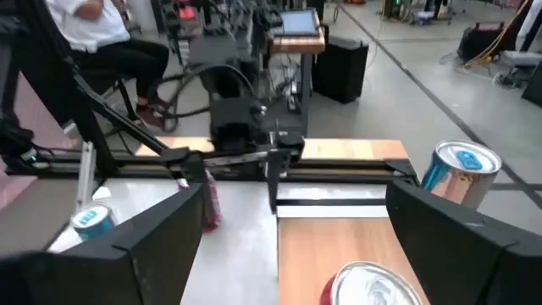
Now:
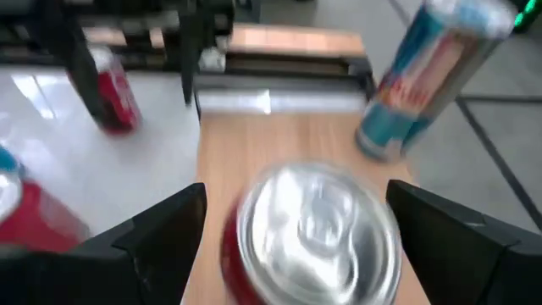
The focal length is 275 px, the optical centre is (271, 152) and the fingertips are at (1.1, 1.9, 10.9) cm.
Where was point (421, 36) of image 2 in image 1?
[438, 169]
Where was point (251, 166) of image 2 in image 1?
[319, 265]
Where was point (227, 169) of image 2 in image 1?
[302, 268]
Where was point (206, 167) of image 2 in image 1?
[284, 266]
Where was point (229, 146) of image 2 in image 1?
[301, 249]
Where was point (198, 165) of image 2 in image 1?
[278, 265]
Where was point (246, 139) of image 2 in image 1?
[314, 242]
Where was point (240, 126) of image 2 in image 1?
[308, 231]
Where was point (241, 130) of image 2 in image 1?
[310, 234]
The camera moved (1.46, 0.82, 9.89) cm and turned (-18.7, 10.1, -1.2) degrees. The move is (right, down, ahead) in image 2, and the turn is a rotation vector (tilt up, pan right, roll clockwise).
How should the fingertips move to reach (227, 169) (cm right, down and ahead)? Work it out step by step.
In image 1: (302, 268)
Lens distortion: small
With the camera's turn undone = (302, 268) rotated by (18.7, -10.1, 1.2) degrees = (251, 172)
Parallax in x = 251 − 227 = 24 px
Pixels from centre = 251 − 271 = -20 px
Depth = (focal length × move right − pixels from centre × move ahead) / parallax = (275 × 1.46 − (-20) × 9.89) / 24 = (401.5 − (-197.8)) / 24 = 599.3 / 24 = 25.0 cm
Right of the camera = (x − centre x) × depth / focal length = (227 − 271) × 25.0 / 275 = -4.0 cm
Down from the camera = (y − centre y) × depth / focal length = (169 − 152) × 25.0 / 275 = 1.5 cm
Offset = (right, down, depth) − fingertips = (-4.0, 1.5, 25.0) − (1.1, 1.9, 10.9) = (-5.1, -0.4, 14.1) cm
Between the fingers? no
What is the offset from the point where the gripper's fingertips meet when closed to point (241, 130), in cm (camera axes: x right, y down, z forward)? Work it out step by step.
In image 1: (310, 234)
Lens distortion: small
With the camera's turn undone = (310, 234) rotated by (18.7, -10.1, 1.2) degrees = (260, 142)
Parallax in x = 260 − 241 = 19 px
Pixels from centre = 260 − 271 = -11 px
Depth = (focal length × move right − pixels from centre × move ahead) / parallax = (275 × 1.46 − (-11) × 9.89) / 19 = (401.5 − (-108.79)) / 19 = 510.29 / 19 = 26.9 cm
Right of the camera = (x − centre x) × depth / focal length = (241 − 271) × 26.9 / 275 = -2.9 cm
Down from the camera = (y − centre y) × depth / focal length = (130 − 152) × 26.9 / 275 = -2.2 cm
Offset = (right, down, depth) − fingertips = (-2.9, -2.2, 26.9) − (1.1, 1.9, 10.9) = (-4.0, -4.1, 16.0) cm
Between the fingers? no
